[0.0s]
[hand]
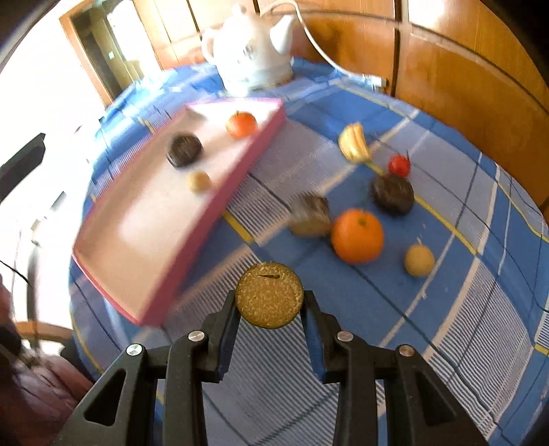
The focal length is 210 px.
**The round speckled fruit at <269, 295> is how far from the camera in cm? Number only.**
10.2

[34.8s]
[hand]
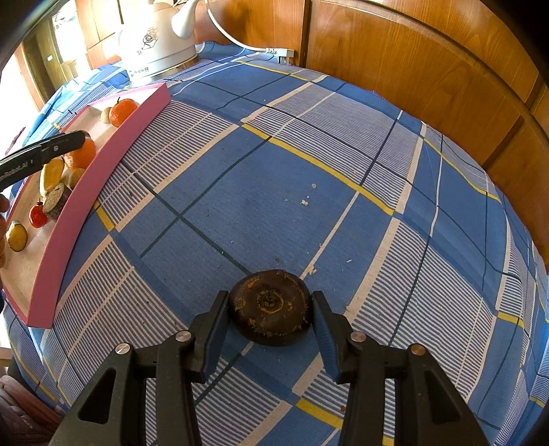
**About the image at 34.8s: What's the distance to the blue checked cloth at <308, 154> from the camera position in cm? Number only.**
17.5

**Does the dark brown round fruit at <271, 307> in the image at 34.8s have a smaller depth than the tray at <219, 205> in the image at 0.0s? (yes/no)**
Yes

